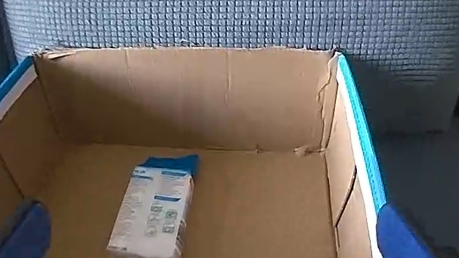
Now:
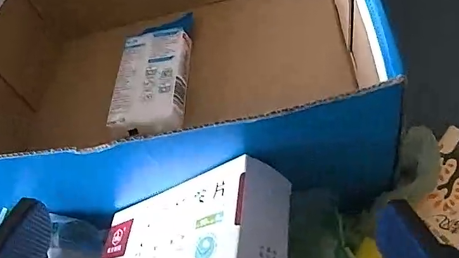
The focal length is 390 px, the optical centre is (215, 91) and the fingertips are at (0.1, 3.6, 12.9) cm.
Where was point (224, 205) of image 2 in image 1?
out of view
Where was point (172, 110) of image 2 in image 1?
[173, 252]
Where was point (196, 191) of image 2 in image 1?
out of view
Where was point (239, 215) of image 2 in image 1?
out of view
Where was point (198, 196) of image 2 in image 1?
out of view
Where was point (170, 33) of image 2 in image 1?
[178, 175]
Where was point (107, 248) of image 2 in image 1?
out of view
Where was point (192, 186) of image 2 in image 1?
out of view
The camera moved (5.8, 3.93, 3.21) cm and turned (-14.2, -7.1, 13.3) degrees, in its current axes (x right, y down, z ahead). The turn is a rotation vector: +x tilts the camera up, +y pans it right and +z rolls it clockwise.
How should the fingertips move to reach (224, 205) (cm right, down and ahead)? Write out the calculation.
Same point in image 1: out of view, so can't triangulate
Estimated depth ≈ 14.2 cm
Right of the camera ≈ 0.3 cm
Down from the camera ≈ 4.3 cm
From the fingertips = (right, down, depth) - fingertips = (0.3, 4.3, 14.2) - (0.1, 3.6, 12.9) = (0.2, 0.7, 1.3) cm
Would the fingertips close on that exact spot? maybe
